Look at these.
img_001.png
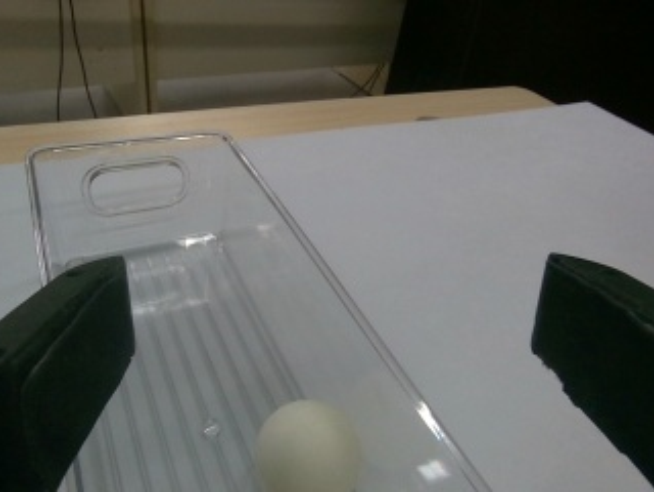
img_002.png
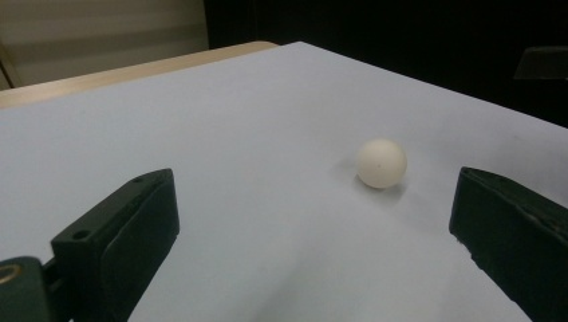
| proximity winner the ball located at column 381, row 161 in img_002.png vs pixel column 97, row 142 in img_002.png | The ball located at column 381, row 161 in img_002.png |
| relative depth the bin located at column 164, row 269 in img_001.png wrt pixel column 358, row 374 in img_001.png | 83mm |
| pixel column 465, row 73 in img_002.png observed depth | 683mm |
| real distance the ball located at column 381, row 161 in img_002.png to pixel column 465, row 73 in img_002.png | 620mm |
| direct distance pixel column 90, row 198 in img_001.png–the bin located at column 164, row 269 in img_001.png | 57mm |
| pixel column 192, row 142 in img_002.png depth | 271mm |
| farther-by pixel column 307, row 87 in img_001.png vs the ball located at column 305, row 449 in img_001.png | 1592mm |
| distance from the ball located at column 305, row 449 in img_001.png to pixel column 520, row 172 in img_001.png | 366mm |
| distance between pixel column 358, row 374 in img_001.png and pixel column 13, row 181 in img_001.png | 267mm |
